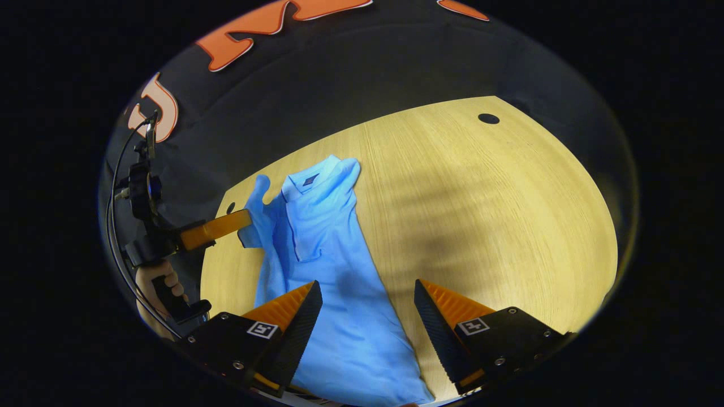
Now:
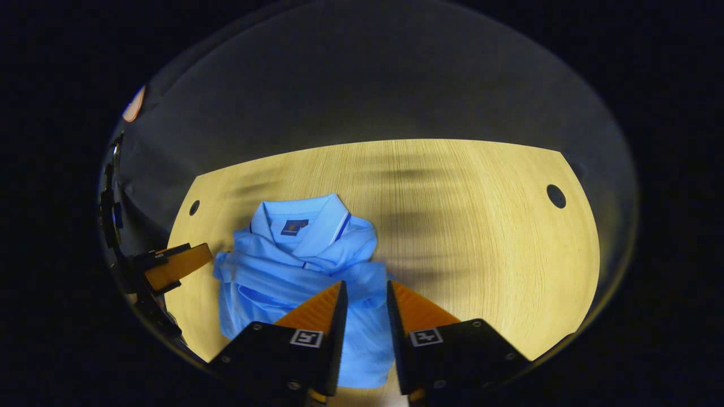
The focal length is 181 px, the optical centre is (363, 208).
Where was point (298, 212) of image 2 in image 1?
[312, 172]
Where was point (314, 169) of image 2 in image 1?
[317, 152]
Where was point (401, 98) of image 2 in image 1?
[355, 95]
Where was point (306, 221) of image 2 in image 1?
[317, 175]
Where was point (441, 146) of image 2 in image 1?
[394, 117]
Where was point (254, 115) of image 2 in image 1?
[270, 126]
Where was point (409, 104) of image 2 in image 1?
[361, 97]
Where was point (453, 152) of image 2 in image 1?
[403, 118]
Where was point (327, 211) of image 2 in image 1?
[329, 165]
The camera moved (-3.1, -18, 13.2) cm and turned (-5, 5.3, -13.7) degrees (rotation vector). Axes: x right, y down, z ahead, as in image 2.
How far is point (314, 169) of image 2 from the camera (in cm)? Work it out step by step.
In image 1: (317, 152)
Lens distortion: too large to triangulate
Estimated depth: about 34.6 cm
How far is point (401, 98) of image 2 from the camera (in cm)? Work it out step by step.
In image 1: (355, 95)
Lens distortion: too large to triangulate
Estimated depth: about 24.6 cm
